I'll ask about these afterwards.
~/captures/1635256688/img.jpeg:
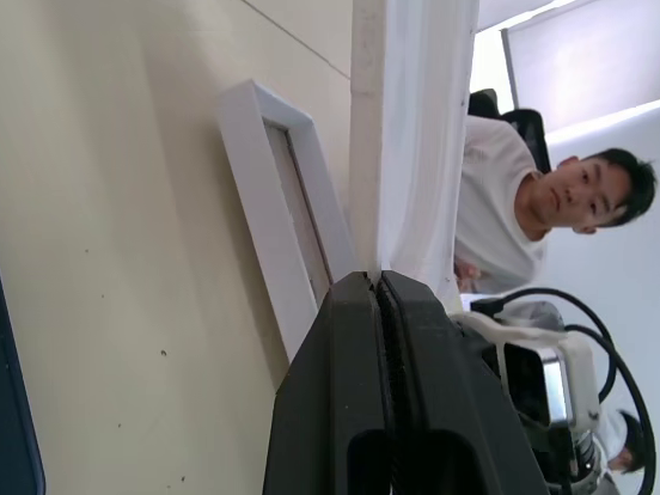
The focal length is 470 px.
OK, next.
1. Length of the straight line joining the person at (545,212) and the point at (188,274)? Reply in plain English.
~965 millimetres
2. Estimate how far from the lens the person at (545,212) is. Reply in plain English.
Estimated at 999 millimetres.
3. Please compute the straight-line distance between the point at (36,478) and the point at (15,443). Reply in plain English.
My estimate is 10 millimetres.
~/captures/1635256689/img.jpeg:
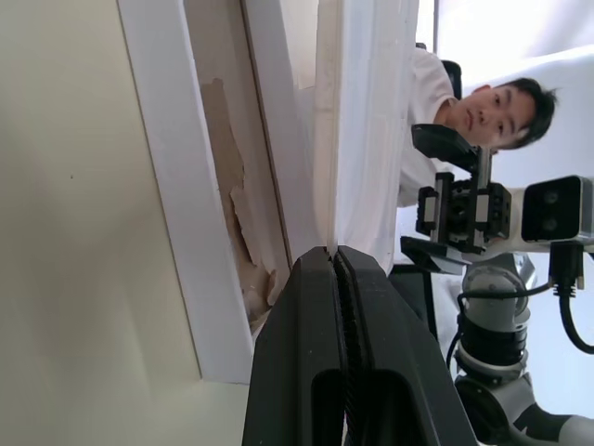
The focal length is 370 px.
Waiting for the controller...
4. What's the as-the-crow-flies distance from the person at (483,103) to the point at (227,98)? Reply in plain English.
approx 896 millimetres
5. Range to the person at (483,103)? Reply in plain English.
Approximately 933 millimetres.
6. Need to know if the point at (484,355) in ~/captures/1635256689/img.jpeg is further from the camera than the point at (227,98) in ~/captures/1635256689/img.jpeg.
Yes
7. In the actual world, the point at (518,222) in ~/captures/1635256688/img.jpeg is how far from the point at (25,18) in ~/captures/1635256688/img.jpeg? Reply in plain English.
Estimated: 1018 millimetres.
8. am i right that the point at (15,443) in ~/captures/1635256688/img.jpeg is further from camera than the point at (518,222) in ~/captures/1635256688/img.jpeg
No
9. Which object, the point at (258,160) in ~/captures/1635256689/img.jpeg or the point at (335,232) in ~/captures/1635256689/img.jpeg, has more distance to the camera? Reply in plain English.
That would be the point at (258,160) in ~/captures/1635256689/img.jpeg.
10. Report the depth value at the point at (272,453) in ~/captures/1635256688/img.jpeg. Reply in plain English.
It's about 60 millimetres away.
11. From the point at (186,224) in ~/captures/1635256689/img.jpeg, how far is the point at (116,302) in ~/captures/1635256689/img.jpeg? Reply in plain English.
It's about 50 millimetres.
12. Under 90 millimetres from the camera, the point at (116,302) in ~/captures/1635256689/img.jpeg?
No
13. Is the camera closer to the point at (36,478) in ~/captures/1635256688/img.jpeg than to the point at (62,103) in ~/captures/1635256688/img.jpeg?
Yes
